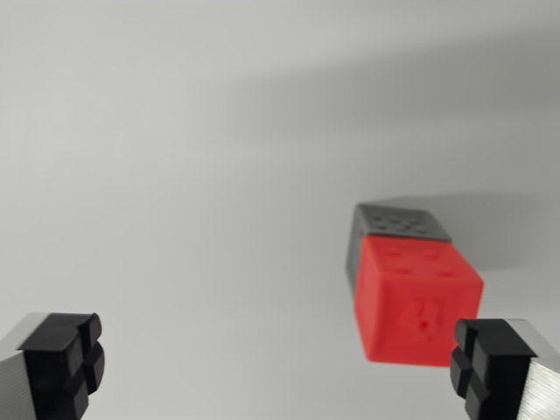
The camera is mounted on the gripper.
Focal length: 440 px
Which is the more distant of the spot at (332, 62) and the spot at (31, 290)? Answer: the spot at (31, 290)
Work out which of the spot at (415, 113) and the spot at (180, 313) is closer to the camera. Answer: the spot at (415, 113)
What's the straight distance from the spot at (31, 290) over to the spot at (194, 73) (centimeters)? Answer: 21.5 centimetres
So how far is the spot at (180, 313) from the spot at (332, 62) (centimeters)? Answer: 22.4 centimetres
